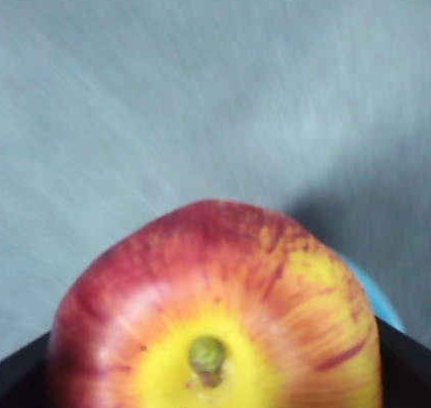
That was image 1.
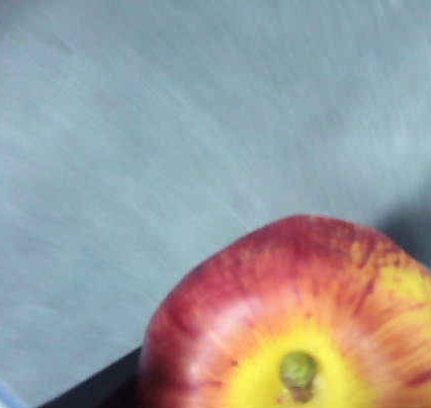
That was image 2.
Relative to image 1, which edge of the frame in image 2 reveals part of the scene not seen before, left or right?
Left
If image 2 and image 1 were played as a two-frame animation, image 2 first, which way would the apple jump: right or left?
Left
